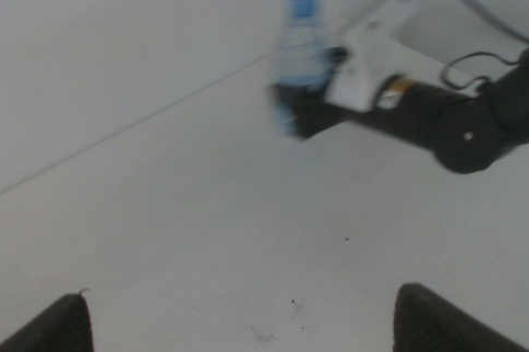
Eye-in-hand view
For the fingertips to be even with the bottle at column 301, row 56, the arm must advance 41.1 cm.
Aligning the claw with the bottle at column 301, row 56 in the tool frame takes 7.1 cm to the right and 1.8 cm up.
